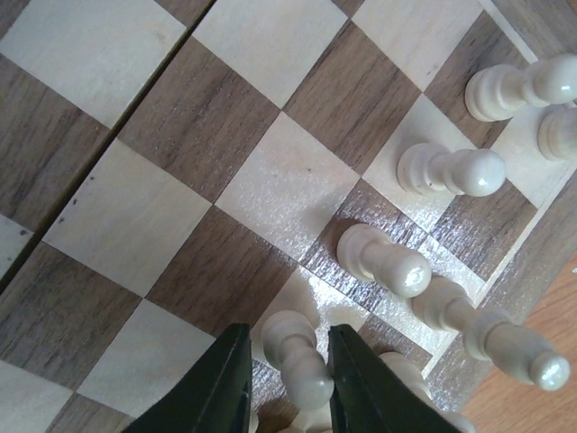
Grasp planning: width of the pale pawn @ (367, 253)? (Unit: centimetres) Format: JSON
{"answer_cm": 1.1}
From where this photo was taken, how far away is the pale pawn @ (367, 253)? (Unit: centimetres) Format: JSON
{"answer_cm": 9.2}
